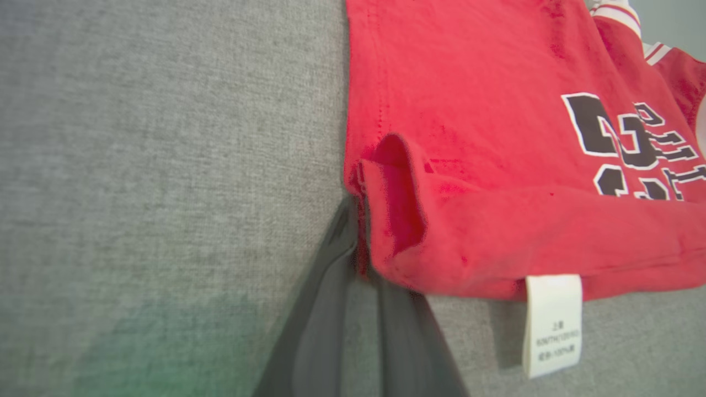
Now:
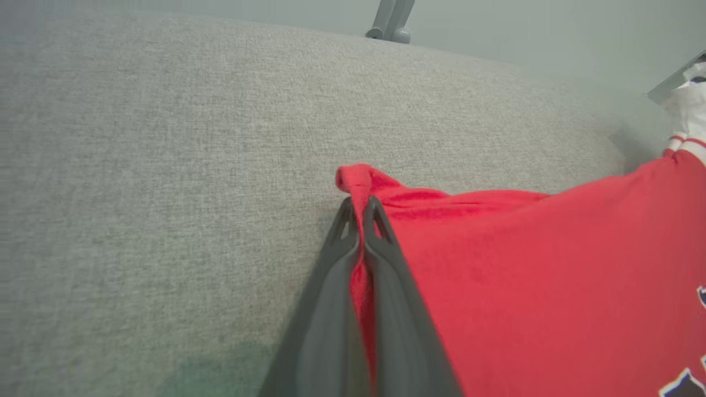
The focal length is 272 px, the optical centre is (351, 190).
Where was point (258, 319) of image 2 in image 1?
[305, 42]
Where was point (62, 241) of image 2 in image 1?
out of view
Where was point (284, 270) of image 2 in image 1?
[329, 22]
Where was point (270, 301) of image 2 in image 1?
[315, 36]
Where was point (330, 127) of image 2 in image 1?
out of view
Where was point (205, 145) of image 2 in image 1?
out of view
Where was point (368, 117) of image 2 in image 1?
out of view
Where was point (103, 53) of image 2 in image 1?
out of view
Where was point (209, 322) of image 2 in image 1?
[265, 29]
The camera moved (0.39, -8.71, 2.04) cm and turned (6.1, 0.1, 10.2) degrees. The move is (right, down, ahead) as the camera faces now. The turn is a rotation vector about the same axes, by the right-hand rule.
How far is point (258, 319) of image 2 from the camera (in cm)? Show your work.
In image 1: (305, 42)
Lens distortion: small
Corrected for the turn = (305, 42) rotated by (-6.1, -0.1, -10.2) degrees = (285, 87)
Disparity in y = 87 − 319 = -232 px
Pixels from centre = 87 − 190 = -103 px
Depth = (focal length × move down − pixels from centre × move ahead) / disparity = (272 × (-8.71) − (-103) × 2.04) / (-232) = (-2369.12 − (-210.12)) / (-232) = -2159 / (-232) = 9.3 cm
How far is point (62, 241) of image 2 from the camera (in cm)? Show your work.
In image 1: out of view, so can't triangulate
Depth ≈ 8.7 cm
